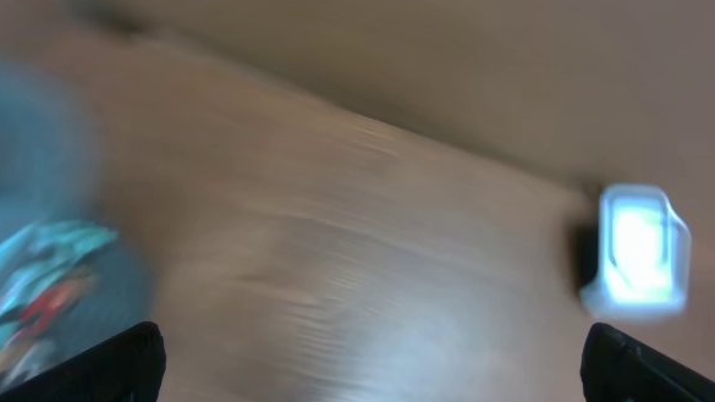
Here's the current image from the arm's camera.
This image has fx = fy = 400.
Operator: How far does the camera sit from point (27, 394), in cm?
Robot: around 6.1 cm
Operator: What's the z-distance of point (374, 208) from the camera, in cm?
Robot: around 50.1 cm
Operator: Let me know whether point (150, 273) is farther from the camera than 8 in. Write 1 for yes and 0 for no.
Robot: 1
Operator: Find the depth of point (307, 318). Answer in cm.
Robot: around 44.4 cm
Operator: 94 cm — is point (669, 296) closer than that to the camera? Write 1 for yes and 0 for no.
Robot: 1
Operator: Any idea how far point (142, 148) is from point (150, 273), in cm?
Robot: around 16.2 cm
